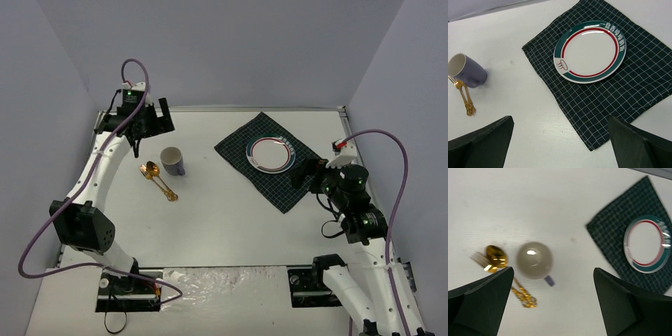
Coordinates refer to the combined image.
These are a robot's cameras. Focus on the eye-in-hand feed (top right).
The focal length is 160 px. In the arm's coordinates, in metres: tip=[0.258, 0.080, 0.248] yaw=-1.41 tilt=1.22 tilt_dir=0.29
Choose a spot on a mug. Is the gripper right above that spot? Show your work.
Mug: at (466, 71)
Where the gripper would land: (596, 139)
Gap right in the picture ≈ -0.364 m
Gap up in the picture ≈ 0.200 m
Picture right, in the arm's axes = (cos(yaw), sin(yaw)) = (cos(-1.41), sin(-1.41)) = (0.160, -0.987)
Picture up, in the arm's axes = (-sin(yaw), cos(yaw)) = (0.987, 0.160)
Move = gap right × picture right + gap up × picture up = -0.364 × (0.160, -0.987) + 0.200 × (0.987, 0.160) = (0.139, 0.391) m
New position = tip + move = (0.258, 0.080) + (0.139, 0.391) = (0.397, 0.471) m
Distance to move = √(0.139² + 0.391²) = 0.415 m
Lined up (within 0.02 m)? 0.415 ≥ 0.02, so no
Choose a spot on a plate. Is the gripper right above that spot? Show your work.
Plate: at (590, 51)
Where the gripper would land: (596, 139)
Gap right in the picture ≈ 0.002 m
Gap up in the picture ≈ 0.241 m
Picture right, in the arm's axes = (cos(yaw), sin(yaw)) = (cos(-1.41), sin(-1.41)) = (0.160, -0.987)
Picture up, in the arm's axes = (-sin(yaw), cos(yaw)) = (0.987, 0.160)
Move = gap right × picture right + gap up × picture up = 0.002 × (0.160, -0.987) + 0.241 × (0.987, 0.160) = (0.238, 0.037) m
New position = tip + move = (0.258, 0.080) + (0.238, 0.037) = (0.496, 0.117) m
Distance to move = √(0.238² + 0.037²) = 0.241 m
Lined up (within 0.02 m)? 0.241 ≥ 0.02, so no
